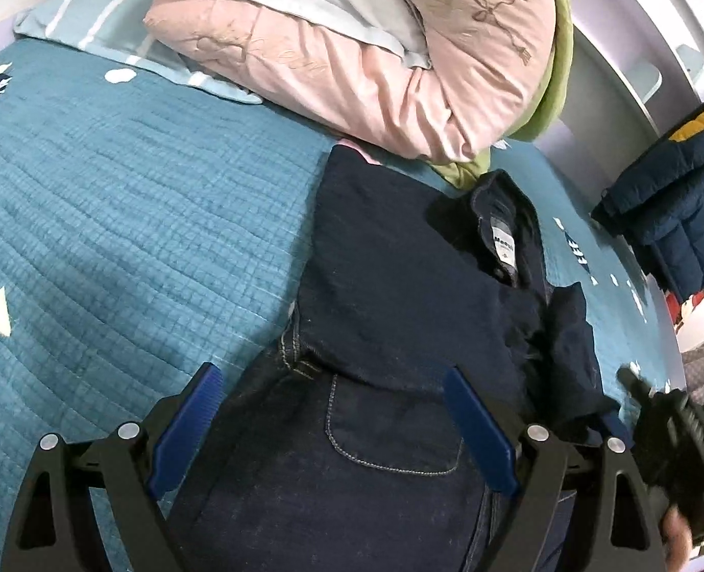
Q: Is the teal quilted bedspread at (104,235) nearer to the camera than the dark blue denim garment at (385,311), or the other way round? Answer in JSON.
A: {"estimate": "teal quilted bedspread"}
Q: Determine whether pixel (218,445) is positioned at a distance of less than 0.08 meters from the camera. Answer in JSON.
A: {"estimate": false}
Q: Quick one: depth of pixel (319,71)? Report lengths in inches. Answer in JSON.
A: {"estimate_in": 10.0}
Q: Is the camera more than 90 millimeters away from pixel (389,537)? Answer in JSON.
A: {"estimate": true}
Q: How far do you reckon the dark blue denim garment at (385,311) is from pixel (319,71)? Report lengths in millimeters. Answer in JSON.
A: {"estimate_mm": 236}
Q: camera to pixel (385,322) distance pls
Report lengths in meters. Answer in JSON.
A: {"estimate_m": 0.228}
